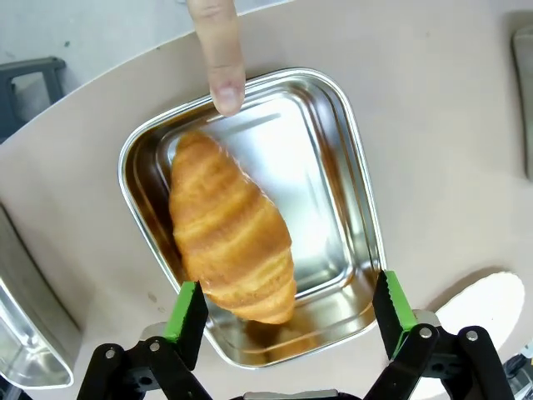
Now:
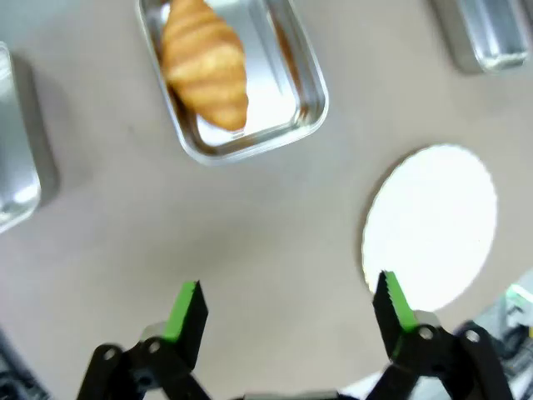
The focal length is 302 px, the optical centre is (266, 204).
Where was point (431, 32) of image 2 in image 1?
[512, 139]
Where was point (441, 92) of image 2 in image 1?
[504, 212]
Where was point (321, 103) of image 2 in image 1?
hidden
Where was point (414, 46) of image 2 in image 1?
[491, 164]
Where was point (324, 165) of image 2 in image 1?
hidden
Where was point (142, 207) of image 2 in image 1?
hidden
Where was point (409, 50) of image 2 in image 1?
[484, 171]
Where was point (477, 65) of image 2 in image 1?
out of view
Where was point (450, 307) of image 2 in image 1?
hidden
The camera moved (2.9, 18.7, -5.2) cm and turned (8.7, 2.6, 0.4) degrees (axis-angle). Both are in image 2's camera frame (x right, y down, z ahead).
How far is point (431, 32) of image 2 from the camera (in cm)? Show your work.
Match in image 1: (512, 139)
Lens distortion: too large to triangulate
Estimated depth ≈ 29.7 cm
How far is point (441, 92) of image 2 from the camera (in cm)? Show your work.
Match in image 1: (504, 212)
Lens distortion: too large to triangulate
Estimated depth ≈ 31.5 cm
